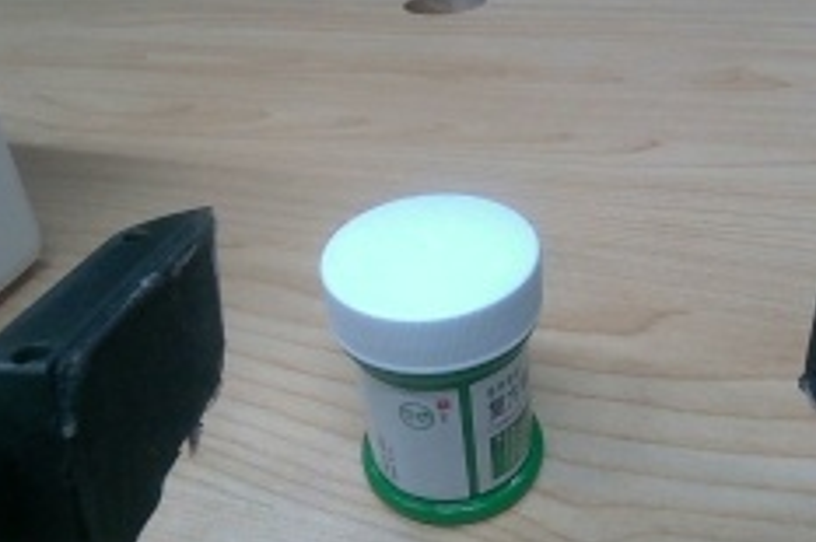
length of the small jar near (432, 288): 6.5cm
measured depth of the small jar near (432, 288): 13.4cm
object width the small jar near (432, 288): 3.2cm
